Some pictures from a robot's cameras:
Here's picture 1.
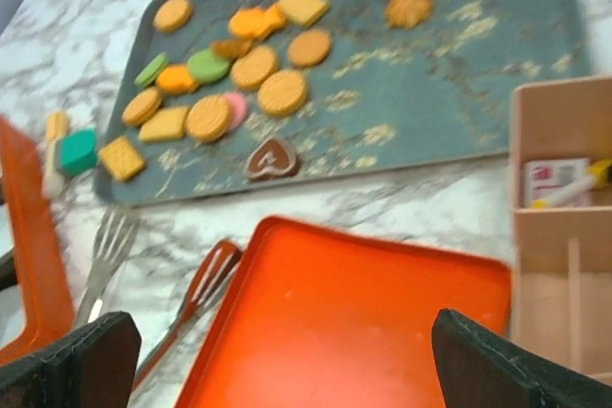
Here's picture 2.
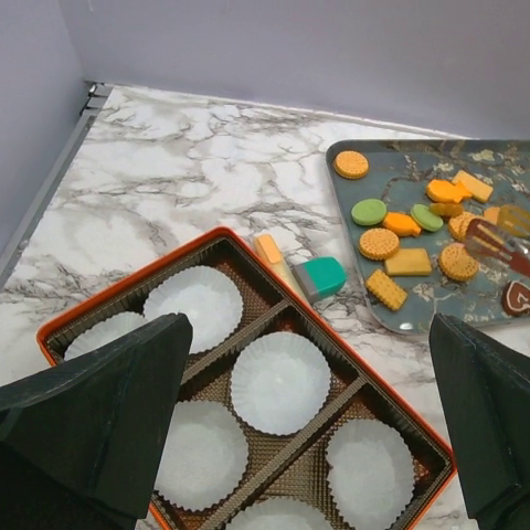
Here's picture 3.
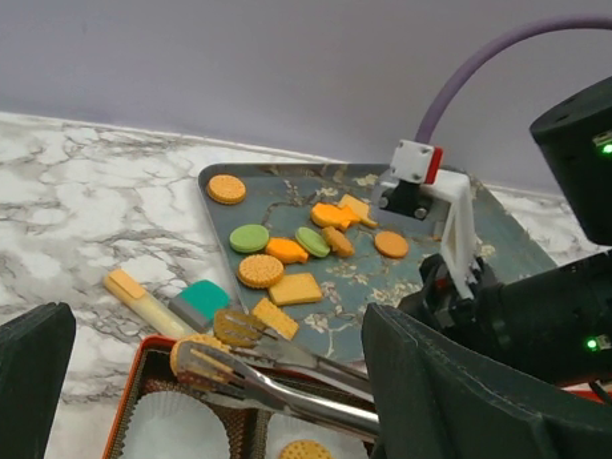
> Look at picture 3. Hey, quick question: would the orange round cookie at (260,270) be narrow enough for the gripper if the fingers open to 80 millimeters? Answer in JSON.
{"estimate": true}
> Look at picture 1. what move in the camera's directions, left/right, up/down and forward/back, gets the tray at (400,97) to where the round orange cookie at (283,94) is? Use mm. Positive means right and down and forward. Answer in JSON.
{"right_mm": -99, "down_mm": -15, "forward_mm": 38}
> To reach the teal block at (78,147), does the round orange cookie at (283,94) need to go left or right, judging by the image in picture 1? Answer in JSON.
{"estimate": "left"}
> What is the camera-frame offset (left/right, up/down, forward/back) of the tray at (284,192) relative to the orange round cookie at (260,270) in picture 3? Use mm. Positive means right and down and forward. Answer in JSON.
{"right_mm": 37, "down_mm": -98, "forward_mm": 135}
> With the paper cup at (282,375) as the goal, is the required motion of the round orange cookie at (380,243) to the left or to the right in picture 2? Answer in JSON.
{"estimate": "left"}
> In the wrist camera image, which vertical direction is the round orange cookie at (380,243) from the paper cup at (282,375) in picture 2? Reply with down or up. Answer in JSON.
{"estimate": "up"}
